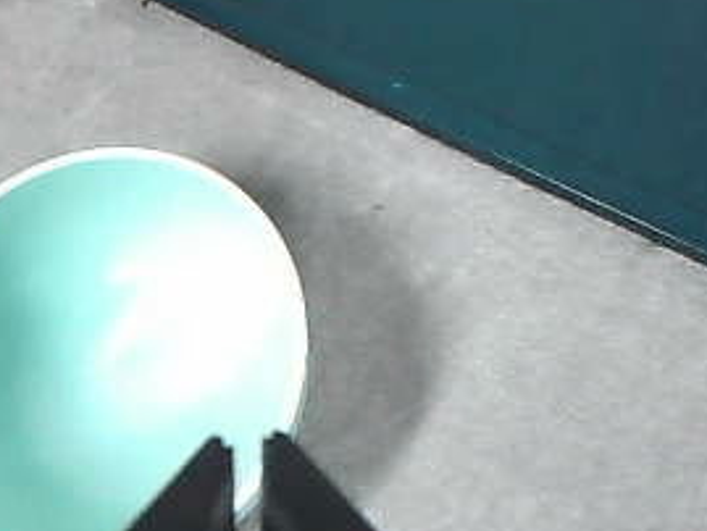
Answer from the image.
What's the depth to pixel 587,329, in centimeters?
34.6
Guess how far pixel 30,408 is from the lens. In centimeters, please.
36.0
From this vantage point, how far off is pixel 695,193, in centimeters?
35.0
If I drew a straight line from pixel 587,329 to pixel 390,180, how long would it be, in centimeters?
7.5
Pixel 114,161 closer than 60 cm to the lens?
yes
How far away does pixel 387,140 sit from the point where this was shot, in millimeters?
378
